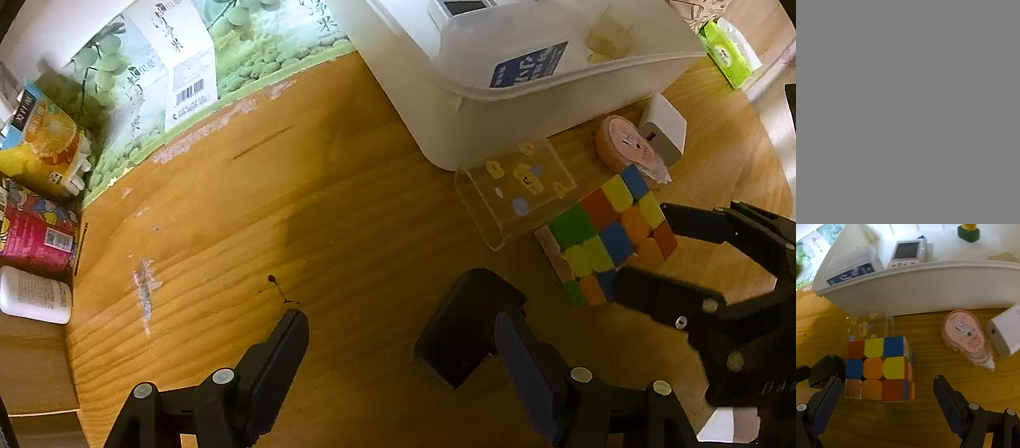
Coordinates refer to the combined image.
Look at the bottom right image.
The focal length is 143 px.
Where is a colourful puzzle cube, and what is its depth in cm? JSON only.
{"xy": [879, 369], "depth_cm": 11.6}
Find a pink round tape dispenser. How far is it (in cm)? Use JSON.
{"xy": [964, 333], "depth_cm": 13.7}
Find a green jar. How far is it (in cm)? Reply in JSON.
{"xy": [968, 230], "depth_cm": 17.7}
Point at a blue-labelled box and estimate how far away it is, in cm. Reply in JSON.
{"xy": [851, 273], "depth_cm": 12.7}
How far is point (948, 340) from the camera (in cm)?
14.4
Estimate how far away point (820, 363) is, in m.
0.179
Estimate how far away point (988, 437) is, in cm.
10.1
